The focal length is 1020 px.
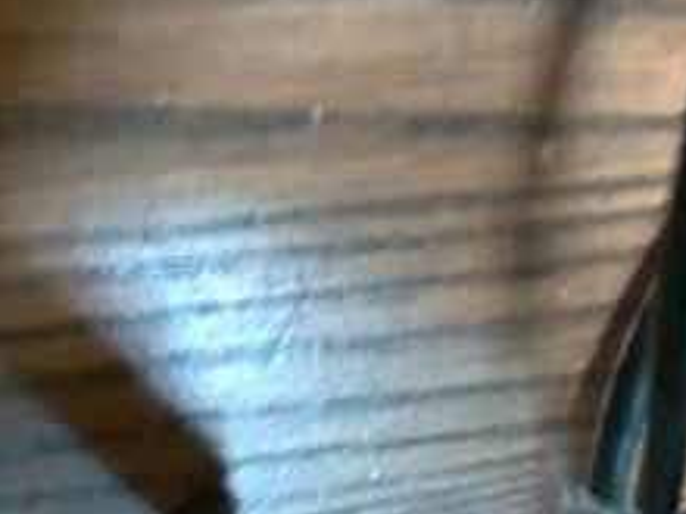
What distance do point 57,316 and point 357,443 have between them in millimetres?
32

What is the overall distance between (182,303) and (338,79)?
0.075 feet

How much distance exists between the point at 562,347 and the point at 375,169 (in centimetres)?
3.1

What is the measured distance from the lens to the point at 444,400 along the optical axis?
0.10m

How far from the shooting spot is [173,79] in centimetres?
7.4

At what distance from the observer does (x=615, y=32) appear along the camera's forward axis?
8.3cm

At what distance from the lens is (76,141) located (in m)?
0.07

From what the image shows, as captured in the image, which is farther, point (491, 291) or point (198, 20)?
point (491, 291)

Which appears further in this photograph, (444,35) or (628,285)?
(628,285)

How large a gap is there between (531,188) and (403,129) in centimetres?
1.5

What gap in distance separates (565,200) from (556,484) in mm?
38

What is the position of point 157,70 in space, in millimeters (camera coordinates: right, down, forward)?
(-13, -13, 74)

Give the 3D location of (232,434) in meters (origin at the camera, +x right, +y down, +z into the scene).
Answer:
(-0.010, 0.016, 0.095)

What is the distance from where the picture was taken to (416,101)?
0.266 ft

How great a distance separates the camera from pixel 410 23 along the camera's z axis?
0.253 feet

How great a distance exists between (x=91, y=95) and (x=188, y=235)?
0.01m

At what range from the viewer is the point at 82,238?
8.0 cm

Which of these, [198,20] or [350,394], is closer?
[198,20]

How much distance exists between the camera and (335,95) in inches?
3.10

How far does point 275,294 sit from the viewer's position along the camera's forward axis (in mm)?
88

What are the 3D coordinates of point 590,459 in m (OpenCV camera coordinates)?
(0.028, 0.023, 0.113)
